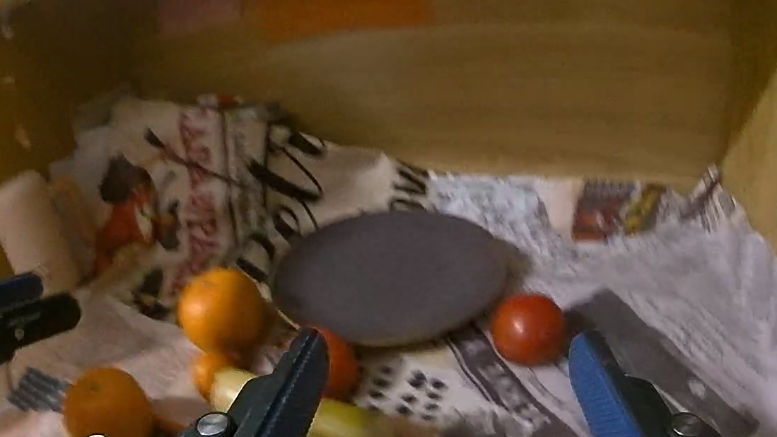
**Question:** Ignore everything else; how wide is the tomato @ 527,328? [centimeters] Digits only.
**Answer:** 4.8

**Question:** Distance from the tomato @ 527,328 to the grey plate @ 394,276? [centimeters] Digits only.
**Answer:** 13.9

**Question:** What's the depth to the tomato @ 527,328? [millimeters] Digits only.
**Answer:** 270

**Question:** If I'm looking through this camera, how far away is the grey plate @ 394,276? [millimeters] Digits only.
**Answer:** 368

